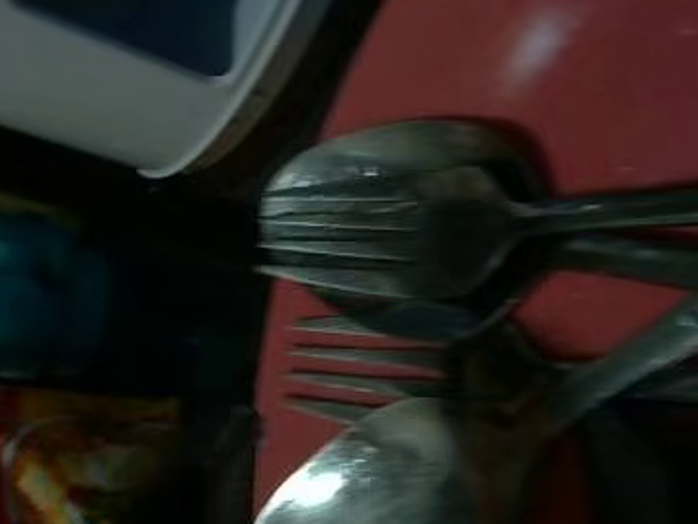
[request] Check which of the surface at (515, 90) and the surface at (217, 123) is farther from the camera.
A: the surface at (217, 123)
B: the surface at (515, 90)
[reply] A
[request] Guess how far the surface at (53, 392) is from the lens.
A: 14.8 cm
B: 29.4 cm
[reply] B
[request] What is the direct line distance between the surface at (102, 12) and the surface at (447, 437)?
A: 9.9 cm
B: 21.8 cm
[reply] B
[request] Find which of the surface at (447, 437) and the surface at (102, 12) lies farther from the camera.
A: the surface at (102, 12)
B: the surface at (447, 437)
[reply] A
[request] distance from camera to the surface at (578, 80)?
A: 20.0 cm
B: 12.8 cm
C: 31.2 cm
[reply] B
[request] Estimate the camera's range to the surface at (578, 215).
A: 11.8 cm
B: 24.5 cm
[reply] A
